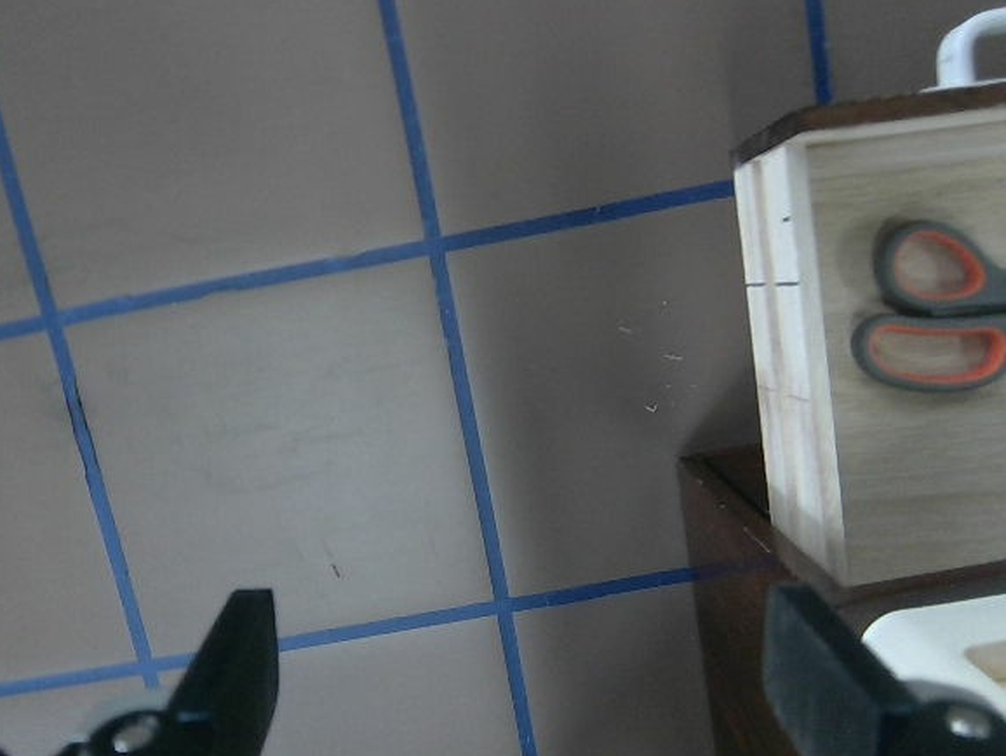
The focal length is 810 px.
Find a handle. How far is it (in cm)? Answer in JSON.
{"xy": [919, 354], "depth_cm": 37.9}
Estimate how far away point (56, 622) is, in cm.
52.1
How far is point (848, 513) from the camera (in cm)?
38.9
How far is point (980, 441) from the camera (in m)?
0.382
